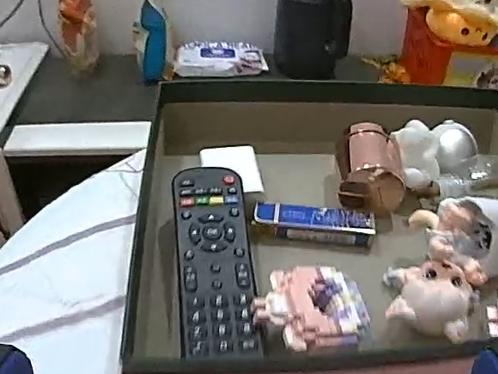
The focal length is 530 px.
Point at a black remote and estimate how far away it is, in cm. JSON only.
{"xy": [209, 222], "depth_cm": 31.4}
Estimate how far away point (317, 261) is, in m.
0.33
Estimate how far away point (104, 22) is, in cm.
113.8
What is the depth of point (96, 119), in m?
0.99
